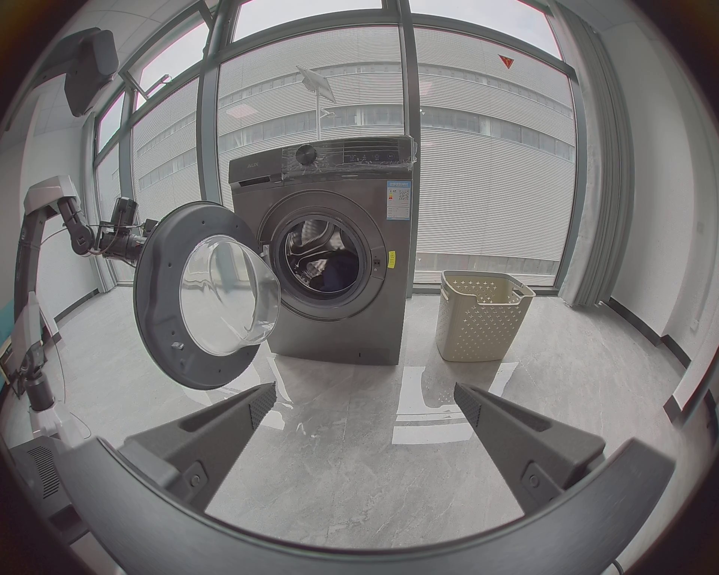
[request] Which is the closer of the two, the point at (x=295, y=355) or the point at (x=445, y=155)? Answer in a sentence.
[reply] Between the point at (x=295, y=355) and the point at (x=445, y=155), the one that comes first in depth is the point at (x=295, y=355).
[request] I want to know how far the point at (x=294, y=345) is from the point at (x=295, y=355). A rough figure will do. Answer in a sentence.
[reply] A string stretched from the point at (x=294, y=345) to the point at (x=295, y=355) would measure 6 centimeters.
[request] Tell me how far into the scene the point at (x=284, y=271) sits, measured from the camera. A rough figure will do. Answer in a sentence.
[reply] The distance between the lens and the point at (x=284, y=271) is 67 centimeters.
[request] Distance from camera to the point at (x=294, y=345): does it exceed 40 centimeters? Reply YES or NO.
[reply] YES
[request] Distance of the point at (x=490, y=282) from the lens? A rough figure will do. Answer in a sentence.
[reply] Along the camera's viewing axis, the point at (x=490, y=282) is 85 centimeters out.
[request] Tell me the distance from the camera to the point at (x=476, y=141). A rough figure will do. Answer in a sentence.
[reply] The camera sees the point at (x=476, y=141) at a depth of 94 centimeters.
